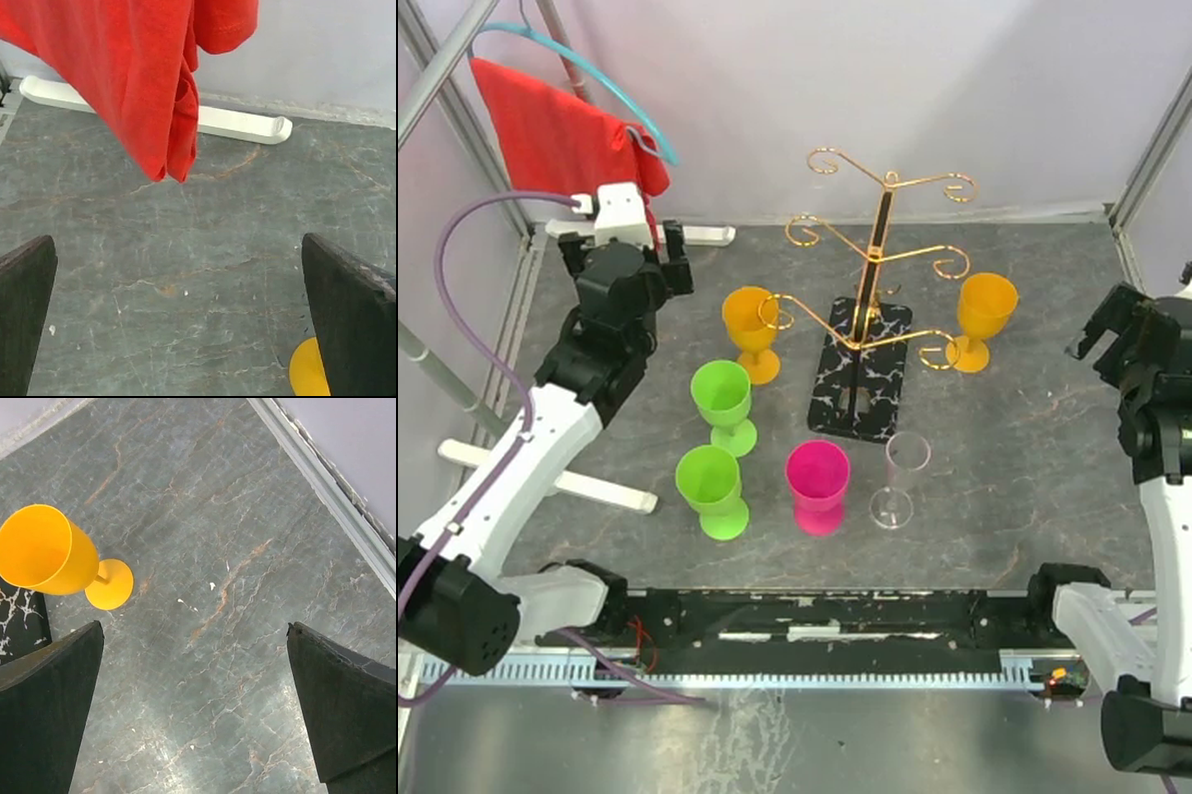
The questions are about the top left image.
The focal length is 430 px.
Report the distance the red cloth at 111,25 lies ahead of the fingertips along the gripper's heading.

Roughly 0.142 metres.

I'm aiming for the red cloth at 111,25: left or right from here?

Should be left.

